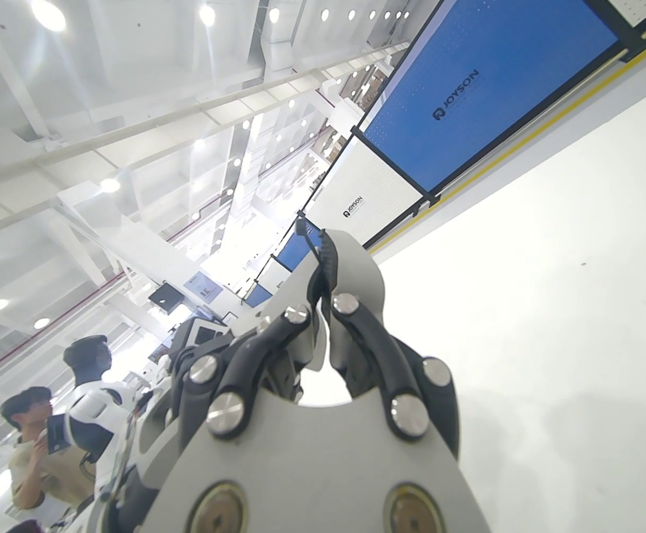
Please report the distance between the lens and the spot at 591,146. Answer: Around 26.3 centimeters.
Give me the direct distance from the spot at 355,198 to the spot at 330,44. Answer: Somewhere around 883.5 centimeters.
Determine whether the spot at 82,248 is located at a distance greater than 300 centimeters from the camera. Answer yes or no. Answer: yes
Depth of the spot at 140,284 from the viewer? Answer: Close to 760.9 centimeters.
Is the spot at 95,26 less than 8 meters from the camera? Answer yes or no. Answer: yes
